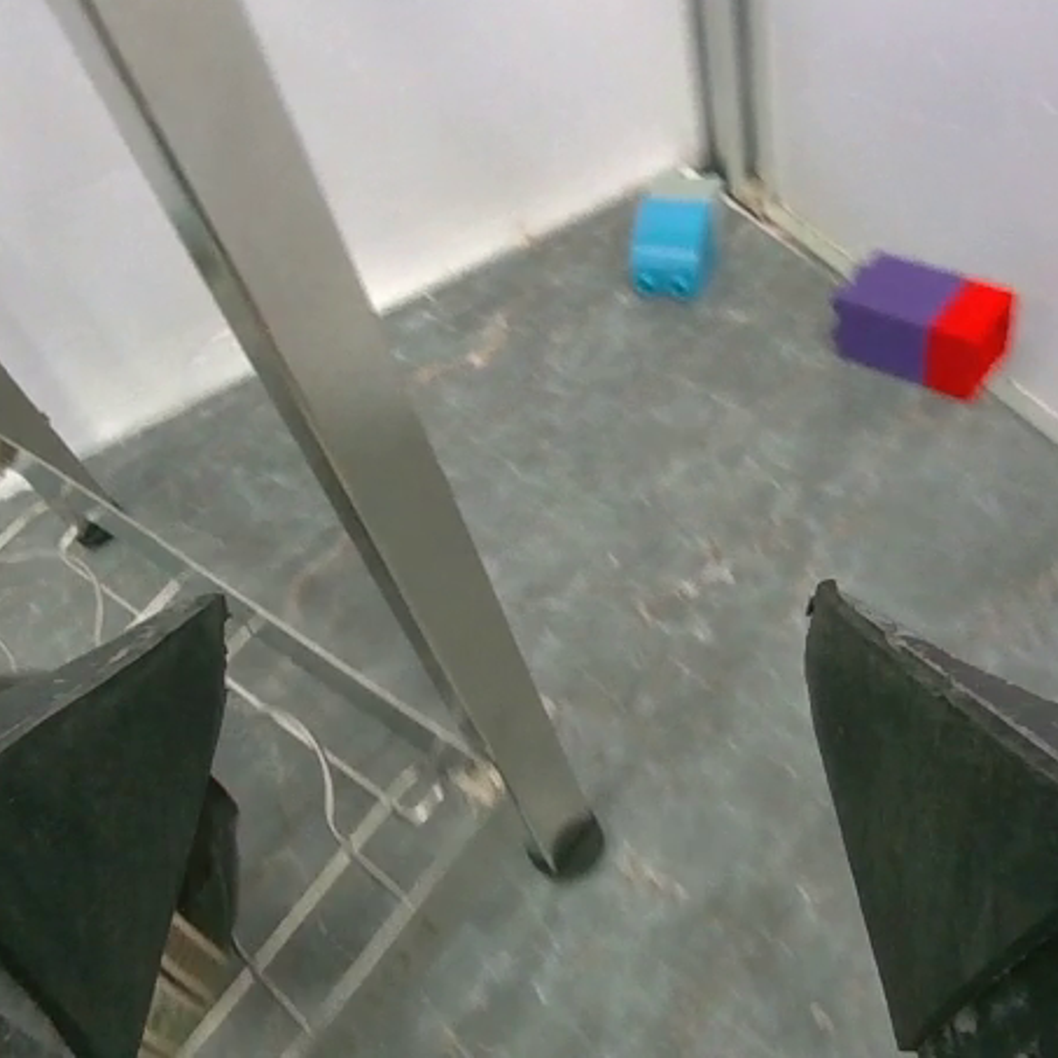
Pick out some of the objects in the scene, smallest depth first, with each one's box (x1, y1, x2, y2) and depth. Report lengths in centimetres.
red block: [923, 280, 1014, 399]; 36.1 cm
purple block: [834, 255, 965, 383]; 37.9 cm
blue block: [628, 192, 717, 299]; 44.6 cm

